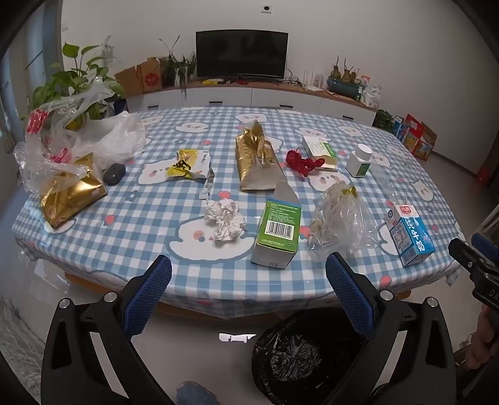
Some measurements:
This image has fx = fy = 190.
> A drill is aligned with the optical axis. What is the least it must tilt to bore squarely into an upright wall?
48 deg
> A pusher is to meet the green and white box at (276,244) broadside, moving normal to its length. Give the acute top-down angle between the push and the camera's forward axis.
76 deg
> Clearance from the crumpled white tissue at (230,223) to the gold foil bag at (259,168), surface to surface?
5 cm
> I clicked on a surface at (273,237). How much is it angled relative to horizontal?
2 deg
